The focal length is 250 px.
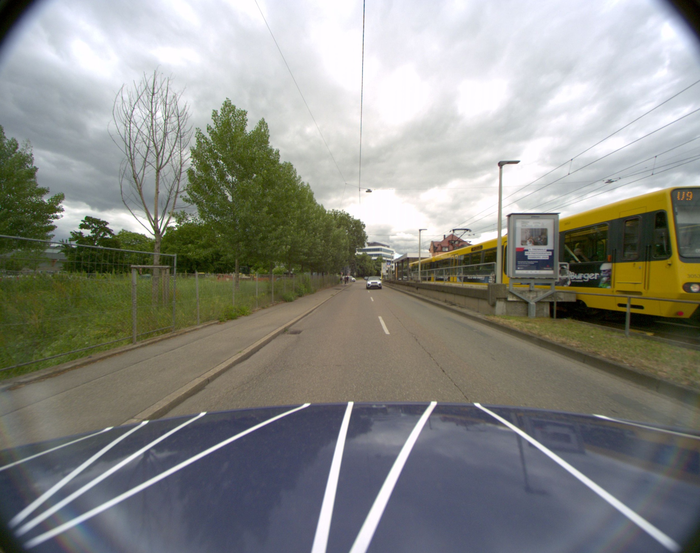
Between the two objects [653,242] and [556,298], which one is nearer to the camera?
[653,242]

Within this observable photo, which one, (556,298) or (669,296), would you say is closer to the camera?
(669,296)

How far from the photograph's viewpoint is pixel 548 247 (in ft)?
24.4

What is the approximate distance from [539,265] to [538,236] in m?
0.87

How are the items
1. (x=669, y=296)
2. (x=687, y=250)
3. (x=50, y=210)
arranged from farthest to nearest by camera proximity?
(x=50, y=210)
(x=687, y=250)
(x=669, y=296)

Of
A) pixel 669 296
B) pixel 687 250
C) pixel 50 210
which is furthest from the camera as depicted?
pixel 50 210

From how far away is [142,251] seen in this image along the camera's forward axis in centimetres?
6556

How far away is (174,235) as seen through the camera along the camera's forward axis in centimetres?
5356

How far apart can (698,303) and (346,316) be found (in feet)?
31.3

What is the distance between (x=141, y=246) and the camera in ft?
215

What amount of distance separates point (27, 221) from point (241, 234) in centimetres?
1462

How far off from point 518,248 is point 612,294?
2503 mm

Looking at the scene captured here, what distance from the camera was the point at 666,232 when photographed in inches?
267

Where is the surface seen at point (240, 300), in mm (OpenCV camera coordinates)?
(-5067, 967, 11267)

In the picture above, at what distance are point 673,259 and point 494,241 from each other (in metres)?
7.07

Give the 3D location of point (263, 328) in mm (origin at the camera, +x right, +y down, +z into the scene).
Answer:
(-2840, 1593, 7938)

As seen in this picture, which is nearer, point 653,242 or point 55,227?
point 653,242

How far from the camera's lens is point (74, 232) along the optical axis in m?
42.9

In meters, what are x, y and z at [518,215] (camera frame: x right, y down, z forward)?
(5.02, -1.90, 7.38)

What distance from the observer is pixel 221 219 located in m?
12.8

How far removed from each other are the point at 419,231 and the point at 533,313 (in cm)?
1248

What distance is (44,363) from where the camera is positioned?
230 inches

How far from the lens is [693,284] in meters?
5.43
